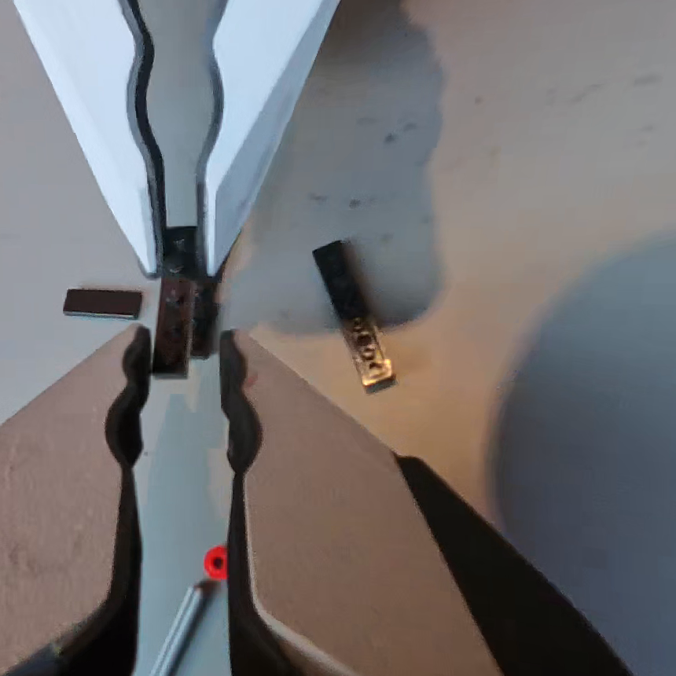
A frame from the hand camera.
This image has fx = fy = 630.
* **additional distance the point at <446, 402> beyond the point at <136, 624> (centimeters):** 9
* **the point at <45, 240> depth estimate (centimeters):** 19
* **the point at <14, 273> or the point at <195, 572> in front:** point at <195, 572>
